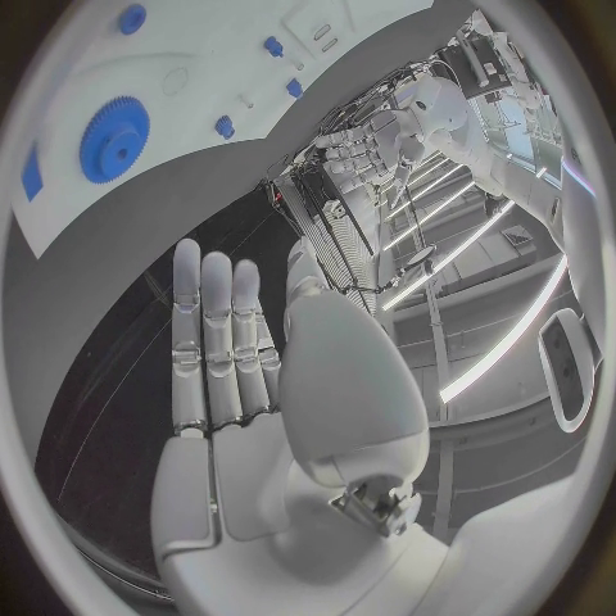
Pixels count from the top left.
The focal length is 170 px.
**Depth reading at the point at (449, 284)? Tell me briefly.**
Roughly 281 centimeters.

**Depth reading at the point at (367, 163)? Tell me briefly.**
Roughly 28 centimeters.

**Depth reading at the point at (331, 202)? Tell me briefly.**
Roughly 145 centimeters.

